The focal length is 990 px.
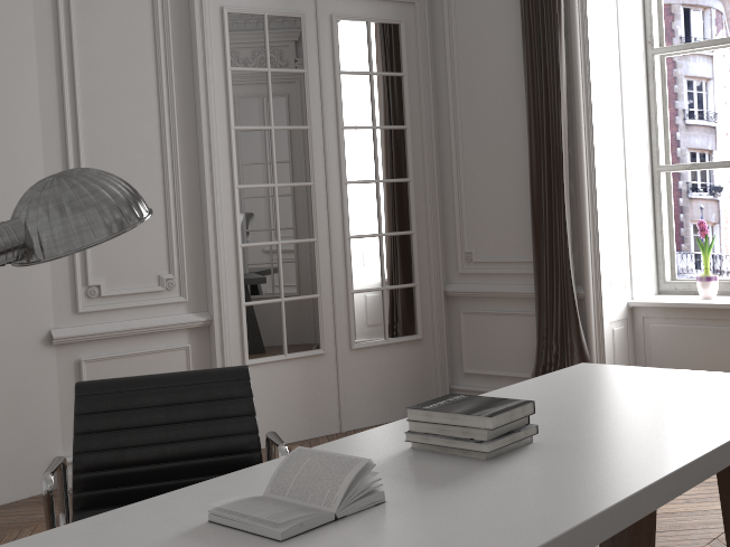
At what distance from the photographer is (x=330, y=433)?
19.7 feet

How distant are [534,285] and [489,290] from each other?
0.39m

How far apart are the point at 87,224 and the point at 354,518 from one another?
2.71 ft

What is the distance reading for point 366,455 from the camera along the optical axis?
2.45 meters

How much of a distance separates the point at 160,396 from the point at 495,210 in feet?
12.1

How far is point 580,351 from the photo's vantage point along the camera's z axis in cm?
569

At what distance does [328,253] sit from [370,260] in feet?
0.96

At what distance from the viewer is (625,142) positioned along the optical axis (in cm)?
586

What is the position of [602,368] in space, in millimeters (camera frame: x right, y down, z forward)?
(825, 330, 3398)

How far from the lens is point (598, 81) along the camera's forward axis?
566 centimetres

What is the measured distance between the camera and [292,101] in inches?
229

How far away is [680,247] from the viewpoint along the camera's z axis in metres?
8.76

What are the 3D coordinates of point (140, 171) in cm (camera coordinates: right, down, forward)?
(-120, -55, 542)

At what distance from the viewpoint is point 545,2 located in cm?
563

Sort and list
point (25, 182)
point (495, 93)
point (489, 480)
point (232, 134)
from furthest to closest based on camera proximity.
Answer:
point (495, 93) → point (232, 134) → point (25, 182) → point (489, 480)

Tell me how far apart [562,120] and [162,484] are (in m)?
3.60

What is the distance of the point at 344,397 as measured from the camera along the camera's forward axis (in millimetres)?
6047

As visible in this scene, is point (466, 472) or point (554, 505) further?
point (466, 472)

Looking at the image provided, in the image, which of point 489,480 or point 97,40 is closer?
point 489,480

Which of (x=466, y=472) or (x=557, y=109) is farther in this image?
(x=557, y=109)

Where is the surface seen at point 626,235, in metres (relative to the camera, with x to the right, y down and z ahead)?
(1.58, -0.23, 5.89)

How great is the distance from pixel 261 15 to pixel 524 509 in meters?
4.32

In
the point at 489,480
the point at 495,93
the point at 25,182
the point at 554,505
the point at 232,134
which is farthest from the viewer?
the point at 495,93
